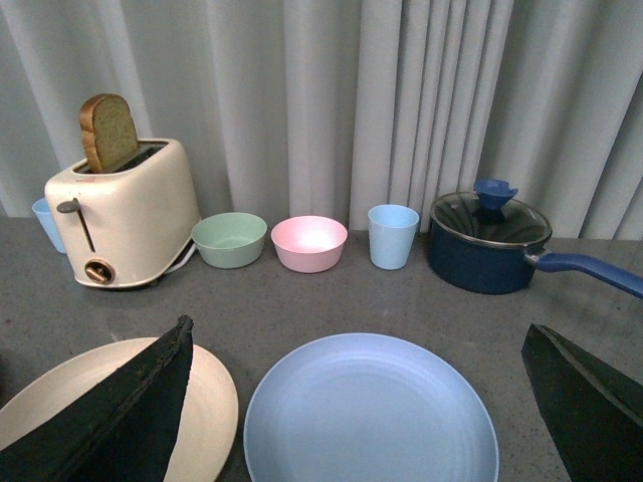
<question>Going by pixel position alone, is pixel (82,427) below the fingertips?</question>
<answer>yes</answer>
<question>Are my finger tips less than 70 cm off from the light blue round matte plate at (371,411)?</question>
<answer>yes</answer>
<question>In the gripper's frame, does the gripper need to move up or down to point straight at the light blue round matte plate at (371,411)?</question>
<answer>down</answer>
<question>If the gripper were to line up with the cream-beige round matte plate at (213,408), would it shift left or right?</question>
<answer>left</answer>
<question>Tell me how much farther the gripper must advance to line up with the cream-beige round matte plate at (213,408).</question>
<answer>18.0 cm</answer>
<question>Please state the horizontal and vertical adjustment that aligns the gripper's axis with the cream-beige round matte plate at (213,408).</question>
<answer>left by 11.4 cm / down by 26.1 cm</answer>
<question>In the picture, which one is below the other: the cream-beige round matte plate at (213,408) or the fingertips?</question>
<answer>the cream-beige round matte plate at (213,408)</answer>
